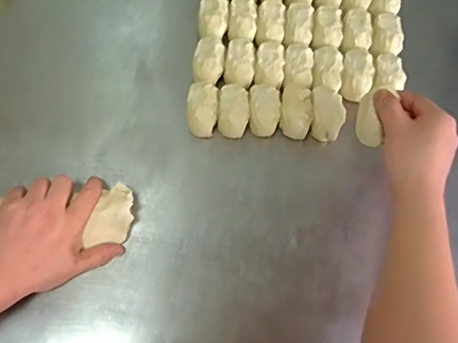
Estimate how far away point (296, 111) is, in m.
0.600
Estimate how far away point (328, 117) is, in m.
0.603
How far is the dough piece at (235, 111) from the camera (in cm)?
61.9
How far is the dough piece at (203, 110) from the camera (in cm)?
61.7
